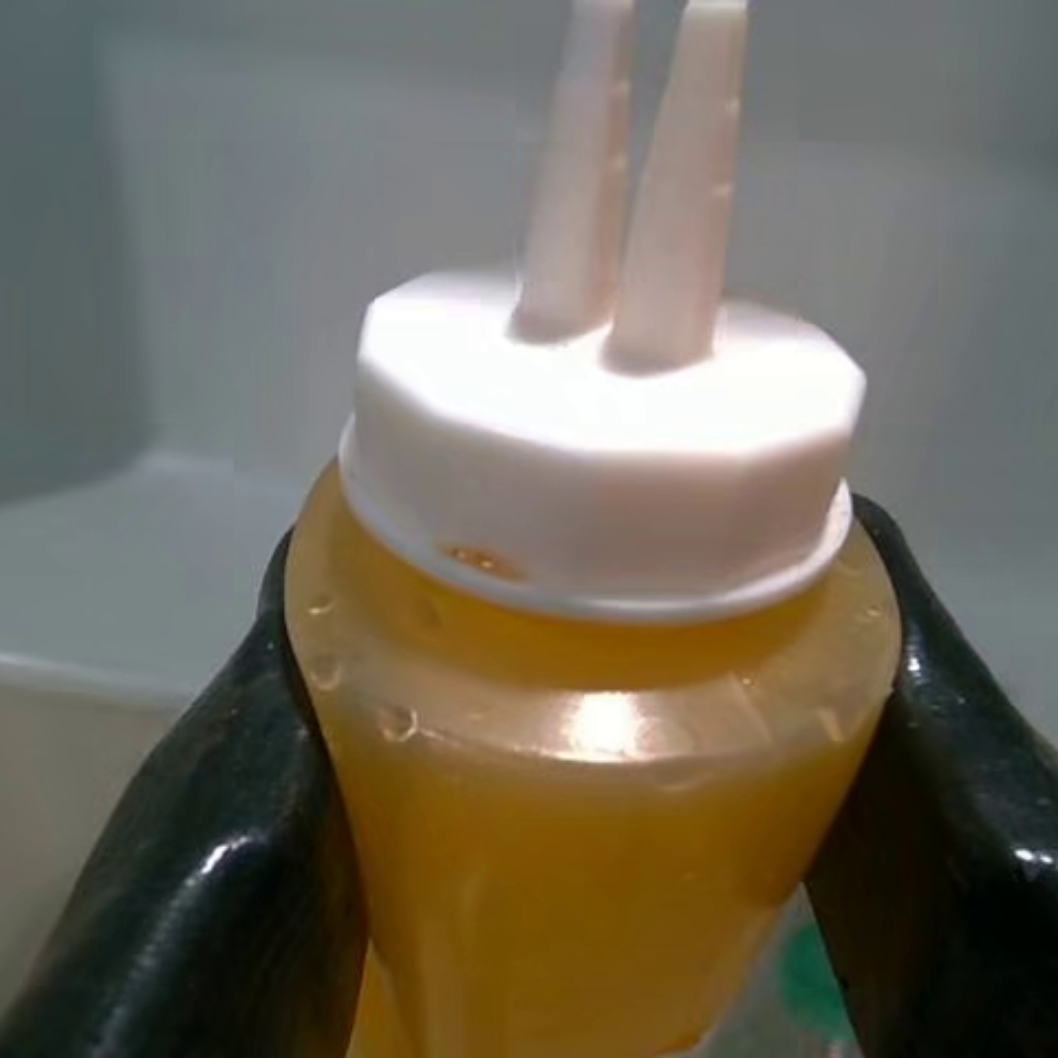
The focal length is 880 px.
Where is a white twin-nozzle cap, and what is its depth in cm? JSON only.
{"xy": [591, 439], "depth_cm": 5.3}
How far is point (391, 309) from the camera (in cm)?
6.4
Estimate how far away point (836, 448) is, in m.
0.058
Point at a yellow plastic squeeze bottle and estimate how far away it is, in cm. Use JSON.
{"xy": [591, 618], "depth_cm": 5.6}
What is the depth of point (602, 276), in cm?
6.0
